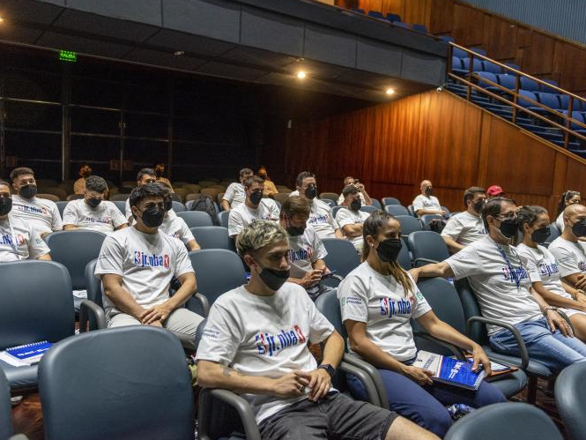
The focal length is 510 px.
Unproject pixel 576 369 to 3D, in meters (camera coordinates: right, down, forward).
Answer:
(0.87, 0.46, 1.57)

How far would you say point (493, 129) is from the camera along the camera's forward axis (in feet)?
29.7

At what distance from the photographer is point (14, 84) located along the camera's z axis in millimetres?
9719

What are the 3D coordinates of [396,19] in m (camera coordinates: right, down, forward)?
(2.53, -4.87, 12.50)

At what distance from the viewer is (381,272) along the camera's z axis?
247cm

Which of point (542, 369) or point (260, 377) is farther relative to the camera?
point (542, 369)

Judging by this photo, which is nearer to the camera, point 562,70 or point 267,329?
point 267,329

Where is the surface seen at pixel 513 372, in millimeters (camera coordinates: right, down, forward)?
(1074, 743, 2496)

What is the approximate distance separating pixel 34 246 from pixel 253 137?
32.0 ft

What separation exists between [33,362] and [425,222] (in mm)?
5070

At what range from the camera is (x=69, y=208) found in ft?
14.9

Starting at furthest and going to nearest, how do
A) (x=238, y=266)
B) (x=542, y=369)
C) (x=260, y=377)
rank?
(x=238, y=266)
(x=542, y=369)
(x=260, y=377)

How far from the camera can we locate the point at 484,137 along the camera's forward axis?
9160mm

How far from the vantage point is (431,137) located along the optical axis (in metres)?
10.0

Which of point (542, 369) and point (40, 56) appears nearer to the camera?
point (542, 369)

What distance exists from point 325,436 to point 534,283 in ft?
6.71

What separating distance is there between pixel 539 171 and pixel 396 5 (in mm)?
7158

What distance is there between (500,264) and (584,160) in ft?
20.0

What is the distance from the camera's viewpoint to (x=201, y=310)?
305 centimetres

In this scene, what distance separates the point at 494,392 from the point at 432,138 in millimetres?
8373

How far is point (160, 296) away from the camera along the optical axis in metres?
2.90

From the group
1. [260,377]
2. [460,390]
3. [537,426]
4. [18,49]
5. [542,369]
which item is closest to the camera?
[537,426]

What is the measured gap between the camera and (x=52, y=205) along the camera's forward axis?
452cm
